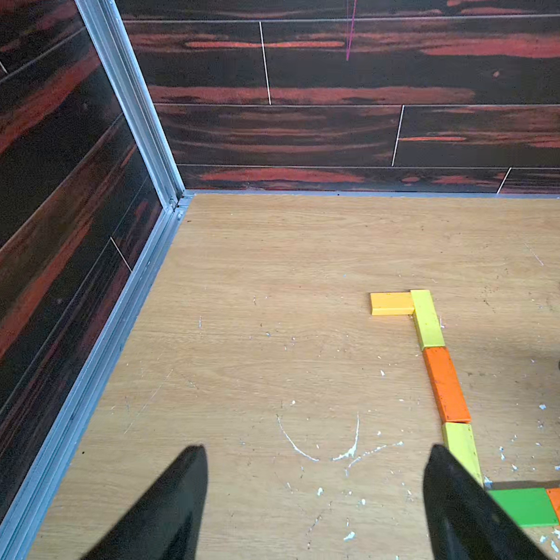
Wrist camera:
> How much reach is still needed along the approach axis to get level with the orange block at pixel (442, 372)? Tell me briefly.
Close to 23.8 centimeters.
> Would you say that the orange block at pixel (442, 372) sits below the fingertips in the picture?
No.
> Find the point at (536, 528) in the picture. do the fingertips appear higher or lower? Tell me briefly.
In the picture, the fingertips appear higher than the point at (536, 528).
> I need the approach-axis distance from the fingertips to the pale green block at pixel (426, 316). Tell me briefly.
30.8 centimeters from the fingertips.
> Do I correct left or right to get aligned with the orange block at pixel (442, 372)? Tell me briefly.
Right for the orange block at pixel (442, 372).
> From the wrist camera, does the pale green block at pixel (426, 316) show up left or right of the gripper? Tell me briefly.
Right, as far as I can tell.
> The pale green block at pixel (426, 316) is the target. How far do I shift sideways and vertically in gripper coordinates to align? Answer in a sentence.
Move the gripper 16.5 centimeters to the right and 14.7 centimeters down.
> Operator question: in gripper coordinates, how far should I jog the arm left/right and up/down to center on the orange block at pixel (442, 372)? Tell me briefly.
Go 16.6 centimeters to the right and 17.9 centimeters down.
